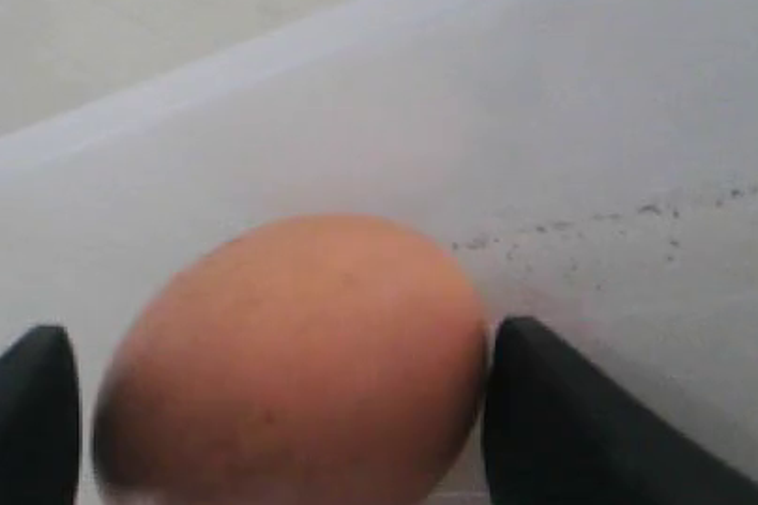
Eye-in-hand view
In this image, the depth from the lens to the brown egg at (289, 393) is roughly 10.1 cm.
